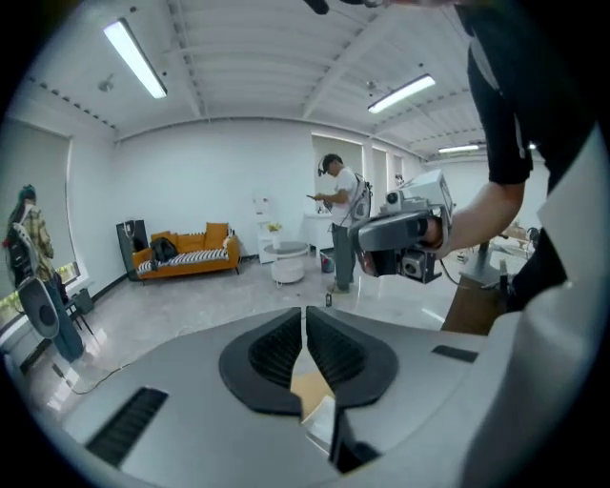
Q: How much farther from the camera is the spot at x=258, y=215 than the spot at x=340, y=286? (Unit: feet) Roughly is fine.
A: About 3 feet.
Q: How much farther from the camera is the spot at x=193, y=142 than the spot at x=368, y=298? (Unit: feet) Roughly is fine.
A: About 2 feet.
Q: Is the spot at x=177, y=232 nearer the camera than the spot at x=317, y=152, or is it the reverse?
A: The spot at x=177, y=232.
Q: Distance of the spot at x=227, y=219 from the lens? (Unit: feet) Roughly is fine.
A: About 9 feet.
